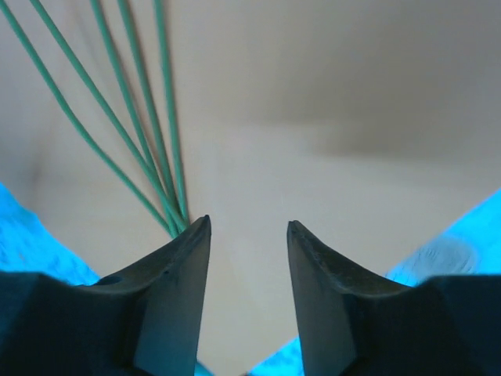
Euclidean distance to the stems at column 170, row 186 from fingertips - 4 in
